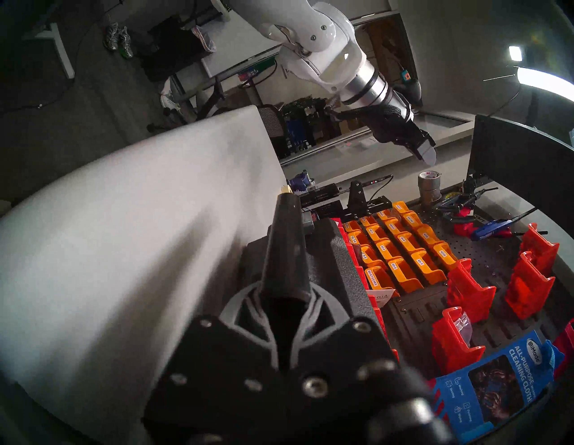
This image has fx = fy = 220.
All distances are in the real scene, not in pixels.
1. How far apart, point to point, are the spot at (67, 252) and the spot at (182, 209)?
Roughly 9.7cm
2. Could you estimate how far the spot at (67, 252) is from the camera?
Roughly 7.6cm
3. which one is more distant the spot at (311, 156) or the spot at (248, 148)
The spot at (311, 156)
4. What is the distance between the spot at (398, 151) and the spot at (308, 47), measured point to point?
Roughly 143.4cm
